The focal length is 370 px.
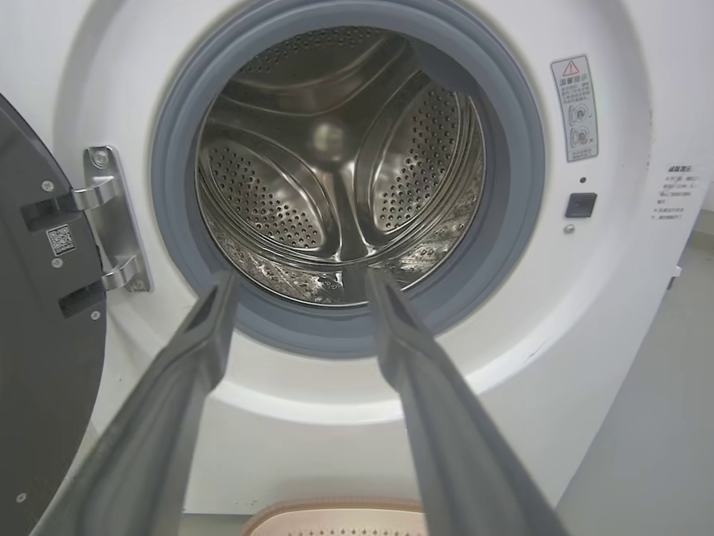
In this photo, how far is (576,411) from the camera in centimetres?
45.3

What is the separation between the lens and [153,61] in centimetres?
25.6

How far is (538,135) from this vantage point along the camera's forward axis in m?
0.31

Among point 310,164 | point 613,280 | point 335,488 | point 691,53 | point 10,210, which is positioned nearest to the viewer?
point 10,210

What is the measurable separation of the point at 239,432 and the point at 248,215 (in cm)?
43.3

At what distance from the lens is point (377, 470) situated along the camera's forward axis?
481 mm

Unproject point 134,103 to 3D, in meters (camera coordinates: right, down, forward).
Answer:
(-0.177, -0.132, 0.268)

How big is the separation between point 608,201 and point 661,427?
610 millimetres

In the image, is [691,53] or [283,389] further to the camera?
[283,389]

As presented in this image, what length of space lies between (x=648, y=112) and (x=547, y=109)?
0.07 meters

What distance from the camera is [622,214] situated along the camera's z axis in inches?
13.41

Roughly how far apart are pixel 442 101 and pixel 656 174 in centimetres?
41.1

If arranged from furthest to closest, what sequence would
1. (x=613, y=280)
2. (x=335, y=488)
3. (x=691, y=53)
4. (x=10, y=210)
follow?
(x=335, y=488), (x=613, y=280), (x=691, y=53), (x=10, y=210)

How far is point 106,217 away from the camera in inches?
11.92

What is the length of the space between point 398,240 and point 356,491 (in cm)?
46.1

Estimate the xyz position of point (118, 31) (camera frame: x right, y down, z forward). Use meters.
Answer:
(-0.176, -0.176, 0.242)

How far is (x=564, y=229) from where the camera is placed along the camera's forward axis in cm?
35.7

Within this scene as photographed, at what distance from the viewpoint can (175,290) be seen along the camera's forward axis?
1.160 ft

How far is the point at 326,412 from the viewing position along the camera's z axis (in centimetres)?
43.6

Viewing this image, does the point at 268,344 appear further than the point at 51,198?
Yes

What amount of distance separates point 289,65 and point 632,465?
87.1 cm

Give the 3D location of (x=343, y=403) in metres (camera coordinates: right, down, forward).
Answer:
(-0.018, 0.160, 0.441)

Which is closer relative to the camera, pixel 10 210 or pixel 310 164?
pixel 10 210
